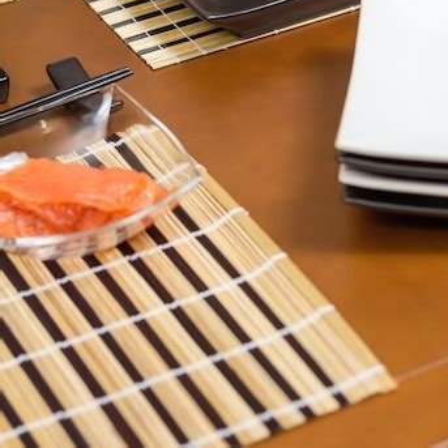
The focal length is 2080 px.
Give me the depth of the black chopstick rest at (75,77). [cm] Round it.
121 cm
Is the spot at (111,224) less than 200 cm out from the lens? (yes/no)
yes
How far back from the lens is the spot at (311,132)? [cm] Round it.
117 cm
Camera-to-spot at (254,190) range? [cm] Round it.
113 cm
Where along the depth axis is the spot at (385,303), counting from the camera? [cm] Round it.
105 cm
